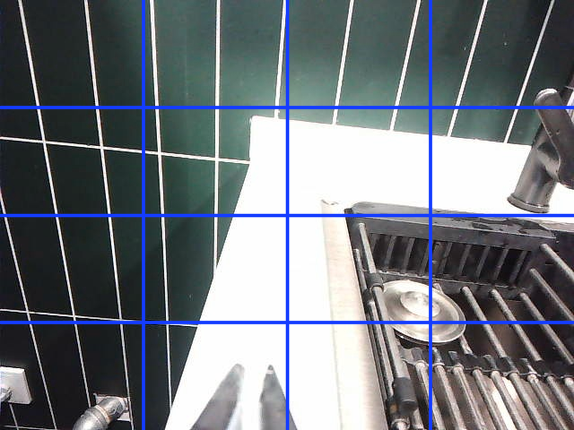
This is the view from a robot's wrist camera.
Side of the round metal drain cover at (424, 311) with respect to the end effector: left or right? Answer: Right.
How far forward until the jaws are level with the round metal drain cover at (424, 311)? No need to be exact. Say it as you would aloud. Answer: Two hundred twenty-five millimetres.
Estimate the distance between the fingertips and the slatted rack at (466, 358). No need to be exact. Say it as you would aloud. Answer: Three hundred twelve millimetres.
